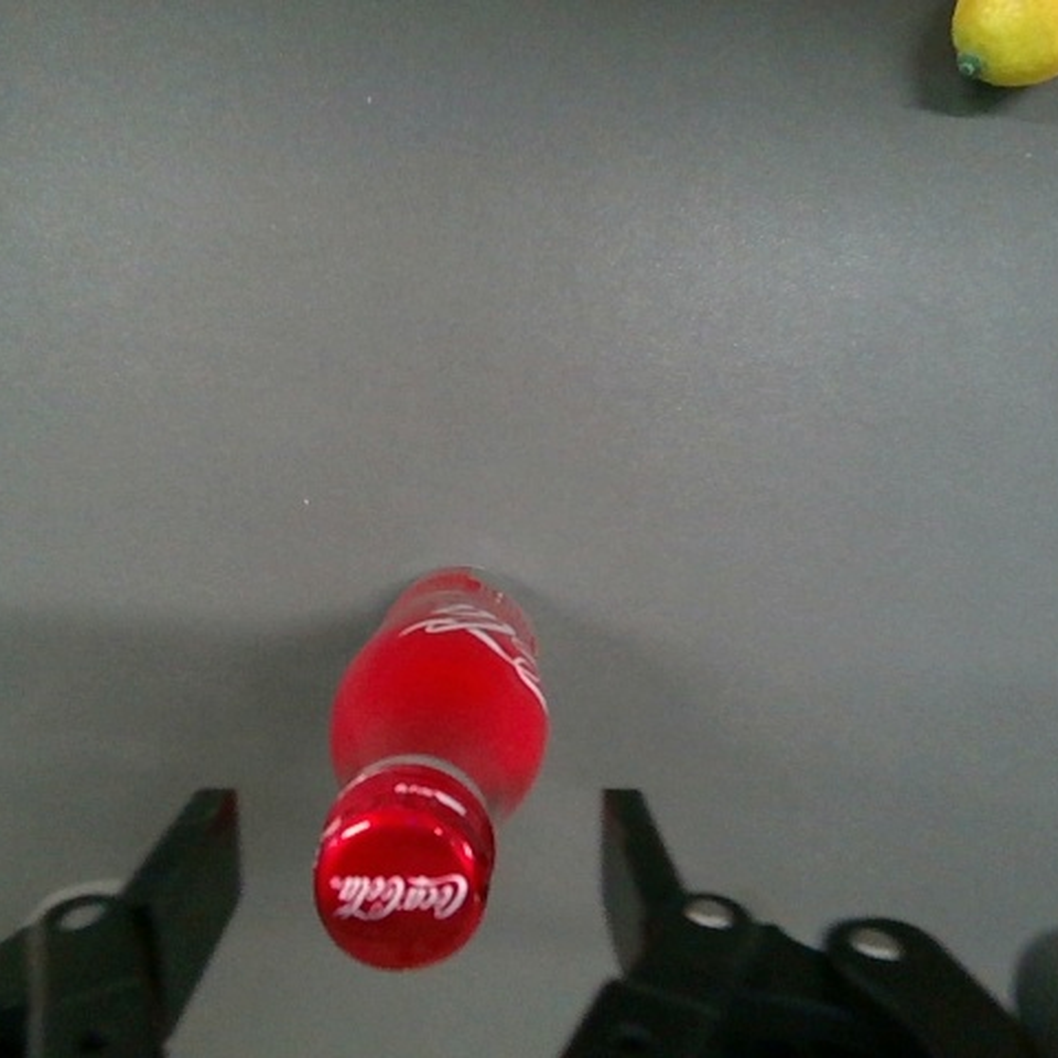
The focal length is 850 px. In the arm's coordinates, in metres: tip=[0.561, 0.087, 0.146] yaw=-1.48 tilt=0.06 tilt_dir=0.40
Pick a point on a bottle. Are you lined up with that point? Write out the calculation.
Bottle: pixel (439, 726)
Spot straight below the gripper: (409, 821)
Error right in the image ~ 0.005 m
Error up in the image ~ 0.012 m
Image right, in the arm's axes = (cos(yaw), sin(yaw)) = (cos(-1.48), sin(-1.48)) = (0.091, -0.996)
Image up, in the arm's axes = (-sin(yaw), cos(yaw)) = (0.996, 0.091)
Move = error right * image right + error up * image up = 0.005 * (0.091, -0.996) + 0.012 * (0.996, 0.091) = (0.012, -0.004) m
New position = tip + move = (0.561, 0.087) + (0.012, -0.004) = (0.573, 0.083) m
Distance to move = sqrt(0.012**2 + (-0.004)**2) = 0.013 m
Lined up (within 0.02 m)? 0.013 < 0.02, so yes
